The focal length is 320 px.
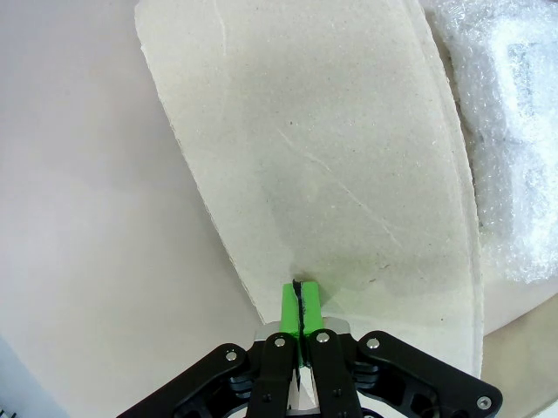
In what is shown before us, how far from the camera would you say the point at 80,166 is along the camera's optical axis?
7.88 inches

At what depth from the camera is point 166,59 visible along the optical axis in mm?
124

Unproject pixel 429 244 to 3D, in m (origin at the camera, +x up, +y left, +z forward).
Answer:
(-0.013, -0.062, 0.120)

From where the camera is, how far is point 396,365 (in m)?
0.09

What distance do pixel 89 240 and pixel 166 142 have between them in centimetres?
10.6

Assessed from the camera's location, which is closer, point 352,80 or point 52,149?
point 352,80

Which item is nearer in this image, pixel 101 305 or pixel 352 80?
pixel 352 80

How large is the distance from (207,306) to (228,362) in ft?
0.48

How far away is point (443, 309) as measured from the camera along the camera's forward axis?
128mm

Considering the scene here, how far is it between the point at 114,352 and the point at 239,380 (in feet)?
0.77

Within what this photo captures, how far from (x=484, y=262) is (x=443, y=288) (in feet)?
0.43

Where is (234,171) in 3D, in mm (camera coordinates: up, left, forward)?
(18, 19, 136)

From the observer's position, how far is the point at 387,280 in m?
0.13

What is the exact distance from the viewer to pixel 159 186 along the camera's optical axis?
0.670ft

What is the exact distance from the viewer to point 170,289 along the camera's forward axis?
231 millimetres

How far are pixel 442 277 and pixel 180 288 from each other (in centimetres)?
18.4

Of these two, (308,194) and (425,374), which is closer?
(425,374)

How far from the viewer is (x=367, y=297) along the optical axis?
0.14m

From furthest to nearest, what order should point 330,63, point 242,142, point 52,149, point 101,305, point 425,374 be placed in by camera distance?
point 101,305 > point 52,149 > point 242,142 > point 330,63 > point 425,374

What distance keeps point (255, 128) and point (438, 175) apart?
7.5 centimetres

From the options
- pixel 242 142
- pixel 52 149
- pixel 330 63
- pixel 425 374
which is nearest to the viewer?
pixel 425 374

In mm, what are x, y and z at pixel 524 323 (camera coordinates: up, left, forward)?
(-108, -241, 227)

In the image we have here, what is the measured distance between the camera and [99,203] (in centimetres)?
20.9
